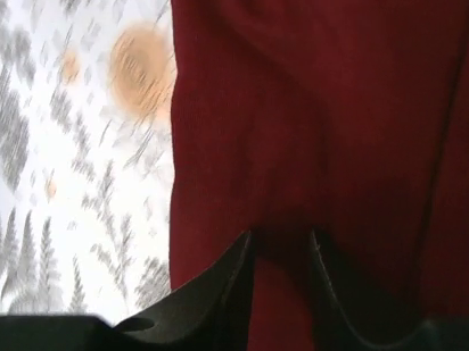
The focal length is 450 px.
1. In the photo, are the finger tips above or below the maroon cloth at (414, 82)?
below
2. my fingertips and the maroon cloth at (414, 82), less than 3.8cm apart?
no
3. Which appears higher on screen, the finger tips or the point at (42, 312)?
the finger tips
